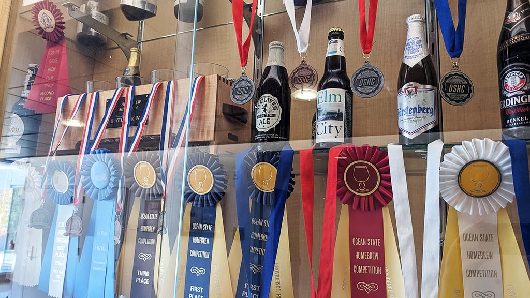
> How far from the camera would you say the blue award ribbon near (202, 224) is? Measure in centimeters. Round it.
112
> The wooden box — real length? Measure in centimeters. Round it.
36
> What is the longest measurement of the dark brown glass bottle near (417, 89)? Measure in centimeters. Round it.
23
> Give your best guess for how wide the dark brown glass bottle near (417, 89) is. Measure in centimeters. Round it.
7
